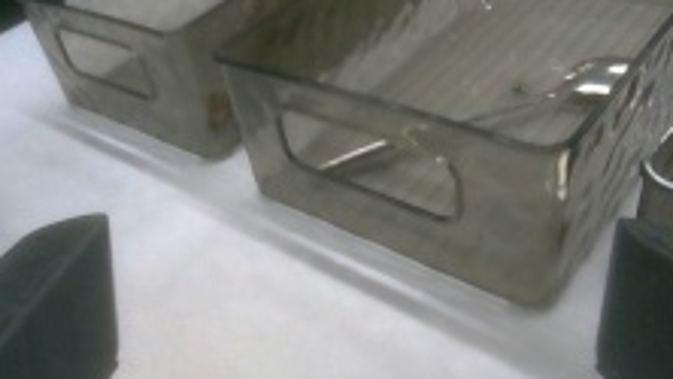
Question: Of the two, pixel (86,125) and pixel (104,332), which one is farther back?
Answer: Pixel (86,125), I'd say.

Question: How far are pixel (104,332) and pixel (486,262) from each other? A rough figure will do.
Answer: Around 18 centimeters.

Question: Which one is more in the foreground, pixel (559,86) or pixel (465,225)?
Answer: The nearer one is pixel (465,225).

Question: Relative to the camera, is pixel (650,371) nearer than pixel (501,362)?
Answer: Yes.

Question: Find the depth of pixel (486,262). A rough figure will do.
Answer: I'd estimate 24 centimeters.

